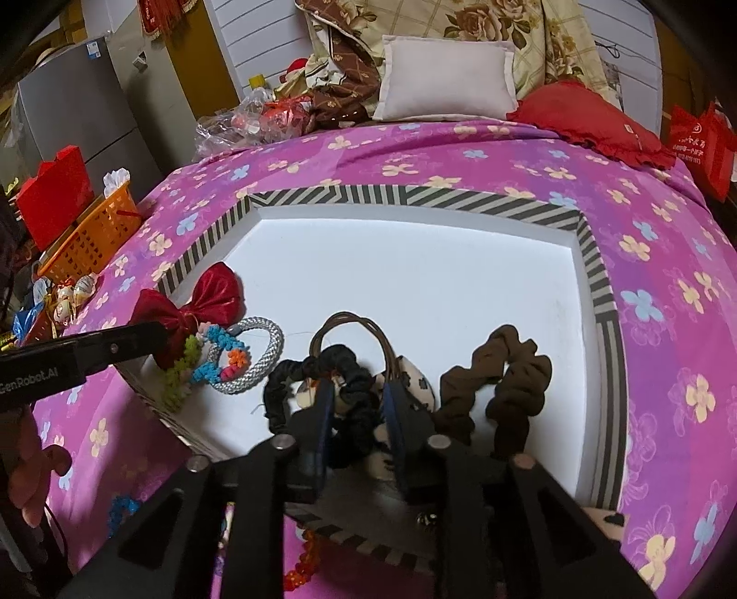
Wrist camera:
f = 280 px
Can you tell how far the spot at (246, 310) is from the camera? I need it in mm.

It's about 206mm away.

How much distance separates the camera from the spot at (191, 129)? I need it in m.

Roughly 1.077m.

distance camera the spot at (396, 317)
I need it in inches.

It's about 6.7in away.

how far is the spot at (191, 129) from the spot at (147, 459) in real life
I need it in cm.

~162.2cm

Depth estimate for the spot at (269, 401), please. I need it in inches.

Roughly 5.4in.

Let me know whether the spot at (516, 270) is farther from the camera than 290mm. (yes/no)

no

